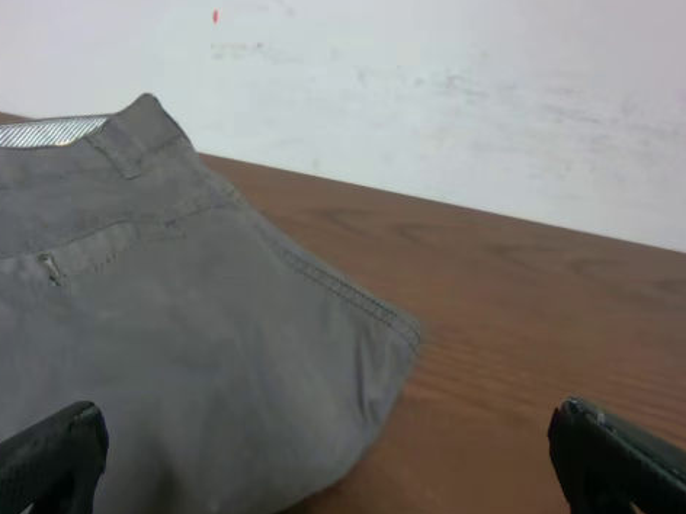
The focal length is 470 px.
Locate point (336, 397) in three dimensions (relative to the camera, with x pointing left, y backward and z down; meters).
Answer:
(0.003, -0.218, 0.065)

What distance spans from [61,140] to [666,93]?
1.969ft

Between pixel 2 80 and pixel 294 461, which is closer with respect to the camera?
pixel 294 461

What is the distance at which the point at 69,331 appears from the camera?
0.176 meters

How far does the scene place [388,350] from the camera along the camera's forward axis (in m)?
0.235

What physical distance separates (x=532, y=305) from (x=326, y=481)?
12.54 inches

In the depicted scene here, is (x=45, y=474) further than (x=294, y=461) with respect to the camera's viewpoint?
No

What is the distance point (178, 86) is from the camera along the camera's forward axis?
0.573 m

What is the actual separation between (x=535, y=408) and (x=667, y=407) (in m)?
0.118

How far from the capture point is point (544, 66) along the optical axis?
0.527 m

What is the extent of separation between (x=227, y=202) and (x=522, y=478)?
24.8 centimetres

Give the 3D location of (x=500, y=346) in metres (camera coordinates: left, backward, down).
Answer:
(-0.131, -0.395, 0.074)

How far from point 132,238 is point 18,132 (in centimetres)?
13.0

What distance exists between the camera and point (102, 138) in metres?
0.300

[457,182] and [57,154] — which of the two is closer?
[57,154]

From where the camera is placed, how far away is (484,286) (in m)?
0.470

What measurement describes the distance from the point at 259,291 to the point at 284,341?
0.030 metres

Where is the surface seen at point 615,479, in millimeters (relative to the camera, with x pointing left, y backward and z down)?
(-44, -77, 36)

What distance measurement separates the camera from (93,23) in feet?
1.783

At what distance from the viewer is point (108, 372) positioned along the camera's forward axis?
0.163 meters

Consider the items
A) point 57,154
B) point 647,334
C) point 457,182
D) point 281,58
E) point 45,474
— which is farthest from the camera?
point 457,182

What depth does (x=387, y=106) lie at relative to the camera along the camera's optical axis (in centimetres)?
56.3

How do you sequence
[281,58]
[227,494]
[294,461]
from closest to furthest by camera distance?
[227,494], [294,461], [281,58]
